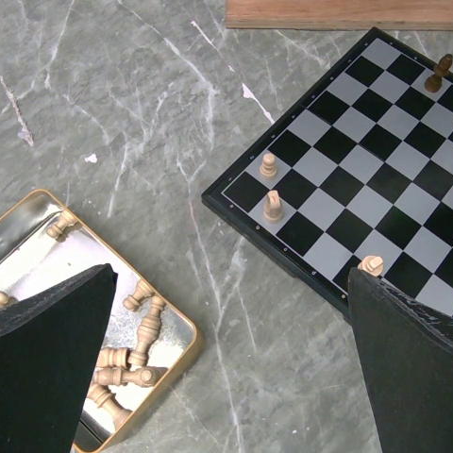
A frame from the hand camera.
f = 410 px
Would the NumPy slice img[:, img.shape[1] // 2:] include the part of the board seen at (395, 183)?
yes
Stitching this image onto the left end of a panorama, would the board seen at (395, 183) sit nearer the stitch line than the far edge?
yes
